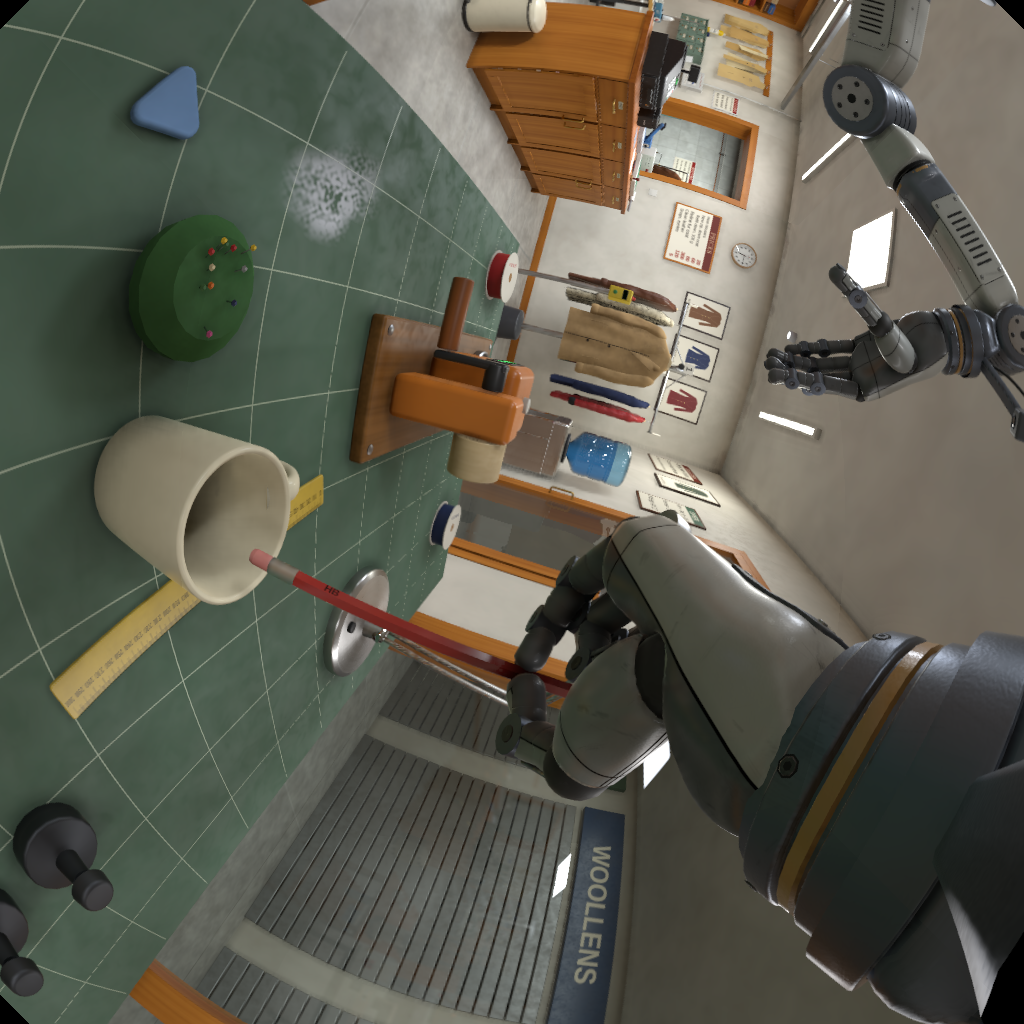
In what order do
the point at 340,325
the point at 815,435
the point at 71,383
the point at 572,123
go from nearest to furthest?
the point at 71,383, the point at 340,325, the point at 572,123, the point at 815,435

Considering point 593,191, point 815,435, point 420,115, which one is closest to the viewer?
point 420,115

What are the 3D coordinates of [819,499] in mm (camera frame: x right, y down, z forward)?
(2001, -81, 2257)

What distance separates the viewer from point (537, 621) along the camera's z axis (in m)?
0.177

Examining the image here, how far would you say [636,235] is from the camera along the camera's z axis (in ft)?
12.406

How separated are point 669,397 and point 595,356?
1.721 metres

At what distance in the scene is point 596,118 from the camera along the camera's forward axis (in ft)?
5.480

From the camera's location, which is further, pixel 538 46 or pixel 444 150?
pixel 538 46

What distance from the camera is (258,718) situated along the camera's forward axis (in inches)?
14.30

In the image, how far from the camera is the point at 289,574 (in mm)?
156

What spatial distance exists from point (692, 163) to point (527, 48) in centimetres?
751.2

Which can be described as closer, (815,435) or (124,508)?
(124,508)

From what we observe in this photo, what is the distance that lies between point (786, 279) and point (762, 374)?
1.107 m

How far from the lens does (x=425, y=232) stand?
0.405 m

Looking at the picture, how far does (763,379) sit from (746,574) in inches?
179.82

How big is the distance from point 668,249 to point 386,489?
4.616 metres

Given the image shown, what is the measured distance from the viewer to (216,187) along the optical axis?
5.93 inches

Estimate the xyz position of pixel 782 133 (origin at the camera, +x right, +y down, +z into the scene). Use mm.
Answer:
(3218, -4502, 2838)

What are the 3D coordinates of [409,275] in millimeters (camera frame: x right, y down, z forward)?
(-115, -265, 415)

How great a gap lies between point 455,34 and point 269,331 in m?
2.374

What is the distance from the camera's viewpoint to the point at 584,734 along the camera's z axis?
95 mm

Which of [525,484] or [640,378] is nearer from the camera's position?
[525,484]

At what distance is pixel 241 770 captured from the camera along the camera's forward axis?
13.24 inches
